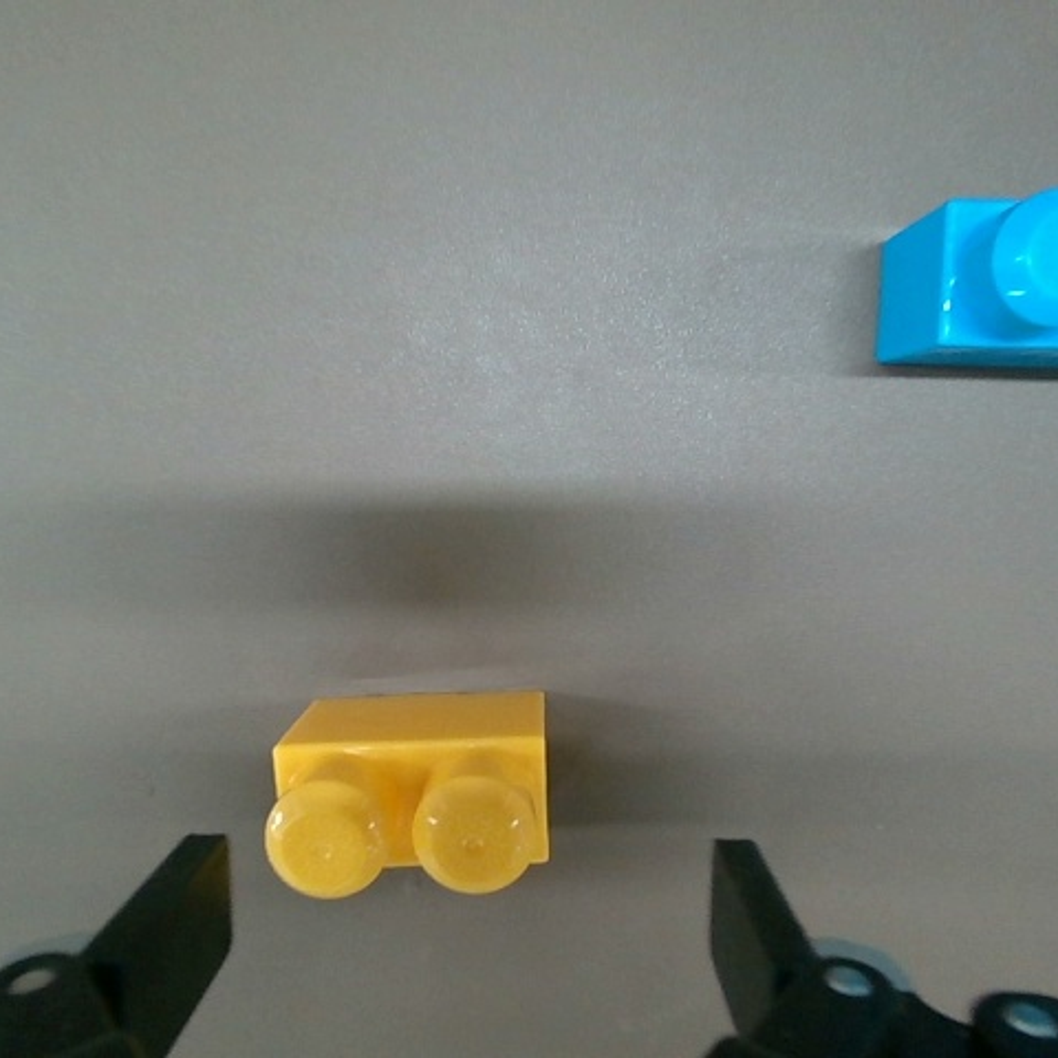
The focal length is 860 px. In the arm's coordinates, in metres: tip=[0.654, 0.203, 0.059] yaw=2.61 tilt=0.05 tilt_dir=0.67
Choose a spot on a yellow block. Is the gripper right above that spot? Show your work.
Yellow block: pixel (411, 761)
Where the gripper would land: (480, 817)
Offset right in the image ~ -0.017 m
Offset up in the image ~ 0.007 m
Image right, in the arm's axes = (cos(yaw), sin(yaw)) = (cos(2.61), sin(2.61)) = (-0.862, 0.507)
Image up, in the arm's axes = (-sin(yaw), cos(yaw)) = (-0.507, -0.862)
Move = offset right * image right + offset up * image up = -0.017 * (-0.862, 0.507) + 0.007 * (-0.507, -0.862) = (0.011, -0.015) m
Goal = tip + move = (0.654, 0.203) + (0.011, -0.015) = (0.665, 0.188) m
Length of the move = sqrt(0.011**2 + (-0.015)**2) = 0.019 m
Lined up (within 0.02 m)? 0.019 < 0.02, so yes
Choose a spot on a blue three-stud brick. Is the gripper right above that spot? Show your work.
Blue three-stud brick: pixel (1050, 274)
Where the gripper would land: (480, 817)
Offset right in the image ~ 0.113 m
Offset up in the image ~ 0.110 m
Image right, in the arm's axes = (cos(yaw), sin(yaw)) = (cos(2.61), sin(2.61)) = (-0.862, 0.507)
Image up, in the arm's axes = (-sin(yaw), cos(yaw)) = (-0.507, -0.862)
Move = offset right * image right + offset up * image up = 0.113 * (-0.862, 0.507) + 0.110 * (-0.507, -0.862) = (-0.153, -0.038) m
Goal = tip + move = (0.654, 0.203) + (-0.153, -0.038) = (0.501, 0.165) m
Length of the move = sqrt((-0.153)**2 + (-0.038)**2) = 0.158 m
Lined up (within 0.02 m)? 0.158 >= 0.02, so no
